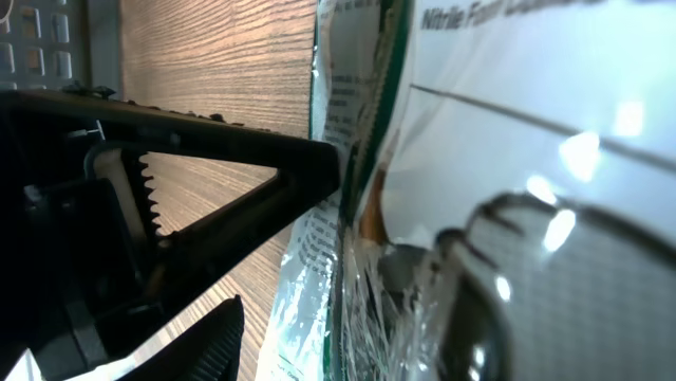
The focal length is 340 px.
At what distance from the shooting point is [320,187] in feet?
0.364

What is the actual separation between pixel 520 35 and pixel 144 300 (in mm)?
102

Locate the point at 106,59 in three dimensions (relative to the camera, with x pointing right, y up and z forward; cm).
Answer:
(-25.9, 14.7, 38.4)

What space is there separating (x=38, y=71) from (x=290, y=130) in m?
0.363

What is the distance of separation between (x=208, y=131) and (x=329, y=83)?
0.047 meters

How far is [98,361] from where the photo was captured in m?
0.077

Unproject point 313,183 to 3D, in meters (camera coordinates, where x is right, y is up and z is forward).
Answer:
(-0.007, 0.002, 0.109)

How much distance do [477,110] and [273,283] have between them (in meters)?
0.127

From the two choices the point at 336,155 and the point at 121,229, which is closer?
the point at 121,229

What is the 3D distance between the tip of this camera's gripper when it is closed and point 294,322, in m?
0.063

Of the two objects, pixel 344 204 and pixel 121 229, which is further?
pixel 344 204

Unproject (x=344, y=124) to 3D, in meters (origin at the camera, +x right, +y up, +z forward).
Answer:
(0.003, 0.021, 0.113)

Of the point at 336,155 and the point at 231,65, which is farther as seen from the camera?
the point at 231,65

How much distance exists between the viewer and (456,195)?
76 millimetres

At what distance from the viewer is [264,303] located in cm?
17.3

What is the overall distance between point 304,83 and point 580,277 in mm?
108

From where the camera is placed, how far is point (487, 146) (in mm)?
71

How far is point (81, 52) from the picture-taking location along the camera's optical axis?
1.208 ft

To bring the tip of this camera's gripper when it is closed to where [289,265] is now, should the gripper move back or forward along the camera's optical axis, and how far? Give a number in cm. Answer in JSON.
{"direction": "forward", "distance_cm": 5.5}

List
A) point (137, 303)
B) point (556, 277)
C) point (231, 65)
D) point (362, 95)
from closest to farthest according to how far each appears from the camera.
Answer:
point (556, 277)
point (137, 303)
point (362, 95)
point (231, 65)

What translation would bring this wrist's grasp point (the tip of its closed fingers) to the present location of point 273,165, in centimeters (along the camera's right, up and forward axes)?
(-1.8, 4.2, 0.6)

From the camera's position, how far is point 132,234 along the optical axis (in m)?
0.082

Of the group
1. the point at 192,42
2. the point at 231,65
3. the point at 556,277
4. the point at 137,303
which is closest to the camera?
the point at 556,277

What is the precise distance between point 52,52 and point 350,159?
0.403m

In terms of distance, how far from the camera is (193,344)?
0.216 feet

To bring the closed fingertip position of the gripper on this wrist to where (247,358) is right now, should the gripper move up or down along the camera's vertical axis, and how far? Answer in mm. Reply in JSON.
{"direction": "down", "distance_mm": 60}

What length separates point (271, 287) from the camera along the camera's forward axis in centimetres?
16.6
